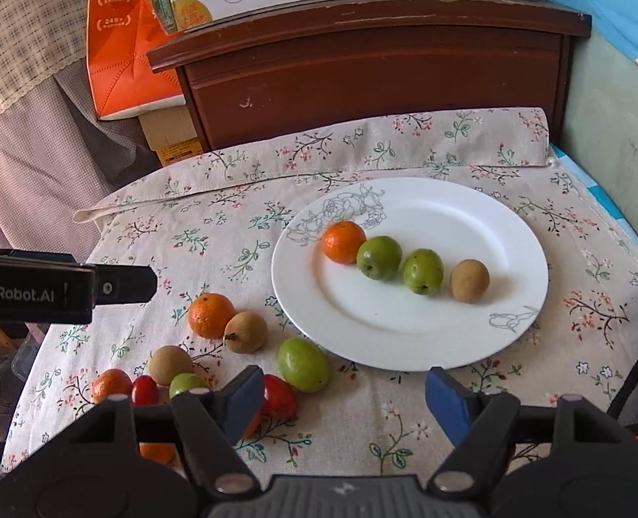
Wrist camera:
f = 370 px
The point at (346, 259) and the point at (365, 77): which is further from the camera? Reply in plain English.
The point at (365, 77) is farther.
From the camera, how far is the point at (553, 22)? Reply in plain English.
11.1 inches, roughly.
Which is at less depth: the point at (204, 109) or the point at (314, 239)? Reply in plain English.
Going with the point at (314, 239).
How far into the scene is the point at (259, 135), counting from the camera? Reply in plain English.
About 16.7 inches.
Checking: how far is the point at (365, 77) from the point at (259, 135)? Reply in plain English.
Estimated: 5.5 inches.
